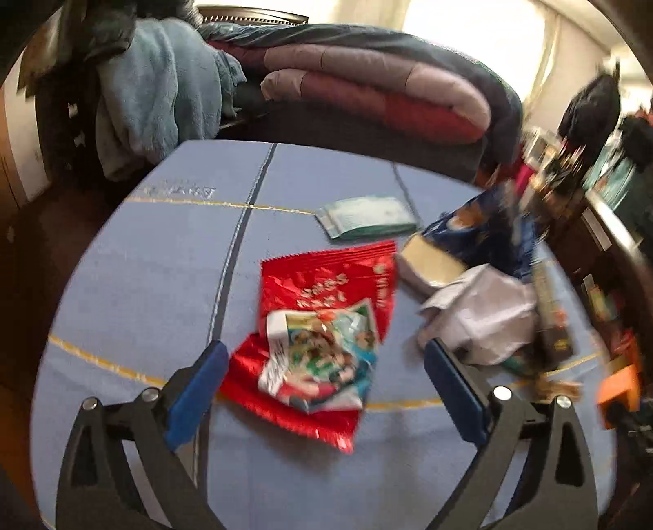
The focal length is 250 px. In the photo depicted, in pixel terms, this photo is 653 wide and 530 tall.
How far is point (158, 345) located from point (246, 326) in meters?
0.06

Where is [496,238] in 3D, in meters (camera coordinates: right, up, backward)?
(0.128, 0.024, -0.157)

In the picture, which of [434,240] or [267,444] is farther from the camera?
[434,240]

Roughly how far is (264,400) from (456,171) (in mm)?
512

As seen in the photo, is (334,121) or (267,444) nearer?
(267,444)

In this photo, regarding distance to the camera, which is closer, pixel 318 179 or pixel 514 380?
pixel 514 380

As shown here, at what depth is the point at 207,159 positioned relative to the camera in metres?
0.26

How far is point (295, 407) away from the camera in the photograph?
0.323ft

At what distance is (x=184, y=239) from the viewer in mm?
173

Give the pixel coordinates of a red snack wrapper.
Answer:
(327, 326)

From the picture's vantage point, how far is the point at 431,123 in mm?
392

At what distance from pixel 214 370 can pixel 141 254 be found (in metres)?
0.13

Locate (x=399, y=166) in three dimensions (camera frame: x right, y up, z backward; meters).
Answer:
(0.104, 0.150, -0.330)

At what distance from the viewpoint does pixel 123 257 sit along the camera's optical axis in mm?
150

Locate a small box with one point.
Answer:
(429,265)

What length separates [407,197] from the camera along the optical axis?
0.27m

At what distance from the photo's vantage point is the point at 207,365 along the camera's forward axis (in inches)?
3.46

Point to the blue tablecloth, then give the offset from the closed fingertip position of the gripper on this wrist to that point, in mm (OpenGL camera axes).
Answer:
(143, 277), offset (-131, 30, -13)

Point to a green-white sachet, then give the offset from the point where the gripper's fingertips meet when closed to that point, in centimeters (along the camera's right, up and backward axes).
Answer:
(367, 216), offset (3.5, 8.1, -7.9)

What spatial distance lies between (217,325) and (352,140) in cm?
50.6

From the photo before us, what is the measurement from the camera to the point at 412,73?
355 millimetres
